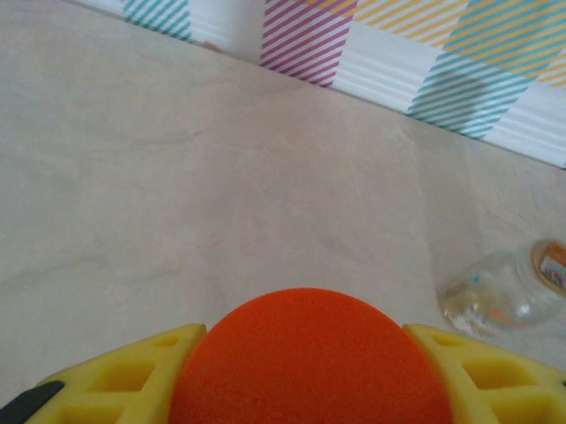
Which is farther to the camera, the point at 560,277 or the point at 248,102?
the point at 248,102

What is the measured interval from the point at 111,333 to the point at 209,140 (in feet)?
0.613

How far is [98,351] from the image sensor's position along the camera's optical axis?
0.774ft

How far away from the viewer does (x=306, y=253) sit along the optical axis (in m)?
0.289

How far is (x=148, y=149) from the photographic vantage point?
0.322 metres

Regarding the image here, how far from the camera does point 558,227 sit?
334 mm

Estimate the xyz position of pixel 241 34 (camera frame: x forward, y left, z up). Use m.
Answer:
(0.378, 0.041, 0.197)

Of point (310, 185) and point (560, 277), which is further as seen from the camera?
point (310, 185)

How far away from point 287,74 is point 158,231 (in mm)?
237

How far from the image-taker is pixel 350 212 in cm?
31.4

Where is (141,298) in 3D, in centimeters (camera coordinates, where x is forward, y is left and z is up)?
(25.6, 10.2, -6.3)

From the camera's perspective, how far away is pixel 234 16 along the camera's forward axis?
0.365 m

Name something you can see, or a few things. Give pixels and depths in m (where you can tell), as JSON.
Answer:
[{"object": "small clear vial", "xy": [500, 299]}, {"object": "orange-and-white label", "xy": [554, 263], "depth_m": 0.199}]

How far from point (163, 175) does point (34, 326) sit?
0.149m

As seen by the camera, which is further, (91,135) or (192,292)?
(91,135)

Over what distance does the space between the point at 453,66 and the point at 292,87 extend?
0.161 metres

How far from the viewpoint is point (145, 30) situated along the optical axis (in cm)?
40.3

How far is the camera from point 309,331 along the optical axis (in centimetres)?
6.7
